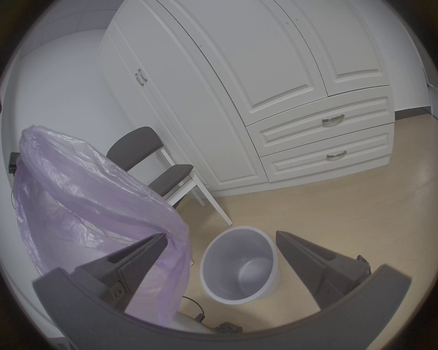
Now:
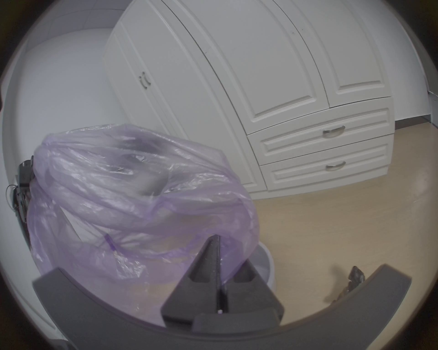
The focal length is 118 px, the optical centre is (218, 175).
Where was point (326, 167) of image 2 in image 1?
[327, 157]
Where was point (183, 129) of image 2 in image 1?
[181, 123]
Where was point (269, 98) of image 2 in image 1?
[266, 89]
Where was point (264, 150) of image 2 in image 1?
[263, 140]
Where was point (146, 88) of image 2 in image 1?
[142, 85]
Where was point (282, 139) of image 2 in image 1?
[281, 129]
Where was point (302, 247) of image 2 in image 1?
[305, 237]
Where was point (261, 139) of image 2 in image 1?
[260, 130]
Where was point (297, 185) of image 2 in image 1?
[298, 176]
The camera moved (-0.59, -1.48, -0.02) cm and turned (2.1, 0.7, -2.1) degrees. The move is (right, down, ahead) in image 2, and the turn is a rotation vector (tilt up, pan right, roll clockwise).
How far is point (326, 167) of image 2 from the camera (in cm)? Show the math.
Match in image 1: (327, 157)
Lens distortion: too large to triangulate
Depth by eye ~ 47.1 cm
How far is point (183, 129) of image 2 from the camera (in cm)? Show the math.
Match in image 1: (181, 123)
Lens distortion: small
With the camera's turn undone = (181, 123) rotated by (-2.1, -0.7, 2.1) degrees = (182, 127)
Parallax in y = 127 - 129 = -2 px, too small to triangulate
Depth by eye ~ 67.0 cm
